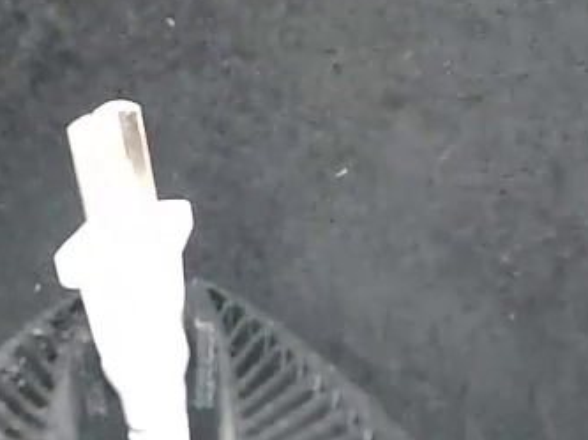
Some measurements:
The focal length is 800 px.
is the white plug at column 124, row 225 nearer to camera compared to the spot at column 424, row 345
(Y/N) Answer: Y
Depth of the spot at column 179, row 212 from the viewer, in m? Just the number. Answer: 0.114
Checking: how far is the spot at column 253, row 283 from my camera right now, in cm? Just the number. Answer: 14.2
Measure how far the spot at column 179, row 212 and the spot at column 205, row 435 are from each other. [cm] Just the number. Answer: 4.3
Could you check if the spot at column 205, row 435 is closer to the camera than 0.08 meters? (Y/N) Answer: N
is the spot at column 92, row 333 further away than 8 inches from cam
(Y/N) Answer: N
